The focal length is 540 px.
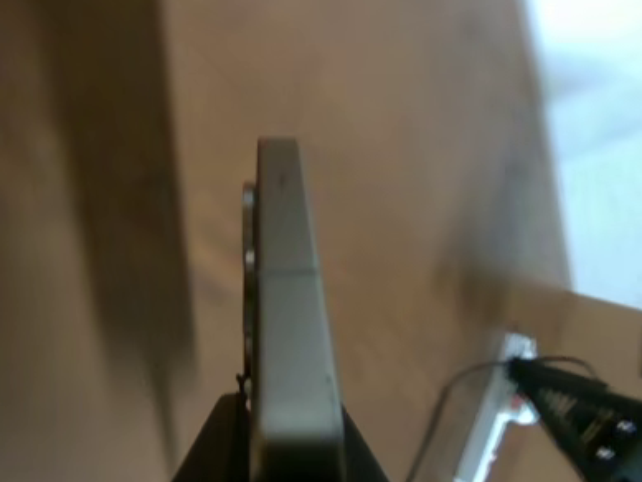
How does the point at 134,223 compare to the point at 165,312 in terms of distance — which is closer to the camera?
the point at 134,223

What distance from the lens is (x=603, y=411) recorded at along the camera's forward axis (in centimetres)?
34.6

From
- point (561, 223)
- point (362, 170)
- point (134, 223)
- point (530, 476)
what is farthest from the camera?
point (530, 476)

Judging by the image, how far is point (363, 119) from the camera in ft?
0.98

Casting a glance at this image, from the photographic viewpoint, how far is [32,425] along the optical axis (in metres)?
0.18

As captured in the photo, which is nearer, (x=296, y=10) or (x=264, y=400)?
(x=264, y=400)

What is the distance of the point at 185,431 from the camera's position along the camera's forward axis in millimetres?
241

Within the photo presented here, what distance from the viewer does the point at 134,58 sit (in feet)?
0.57

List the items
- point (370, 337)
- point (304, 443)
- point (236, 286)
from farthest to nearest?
point (370, 337), point (236, 286), point (304, 443)

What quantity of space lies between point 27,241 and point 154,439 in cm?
10.9

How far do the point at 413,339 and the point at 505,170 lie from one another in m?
0.20

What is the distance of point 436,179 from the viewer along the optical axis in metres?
0.40

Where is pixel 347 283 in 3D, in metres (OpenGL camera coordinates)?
(0.016, -0.026, -0.329)

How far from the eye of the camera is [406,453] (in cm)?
50.8

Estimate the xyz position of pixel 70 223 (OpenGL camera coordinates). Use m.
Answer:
(-0.081, 0.006, -0.169)

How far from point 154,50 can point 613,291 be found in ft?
3.49

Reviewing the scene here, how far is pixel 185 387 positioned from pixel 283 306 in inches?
6.83

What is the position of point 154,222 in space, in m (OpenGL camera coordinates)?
(-0.062, 0.007, -0.196)

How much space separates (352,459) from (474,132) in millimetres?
408

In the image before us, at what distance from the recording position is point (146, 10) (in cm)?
17.2

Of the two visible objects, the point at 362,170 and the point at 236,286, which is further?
the point at 362,170

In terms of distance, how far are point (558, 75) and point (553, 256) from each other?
0.39 meters

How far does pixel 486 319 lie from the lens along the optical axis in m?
0.62
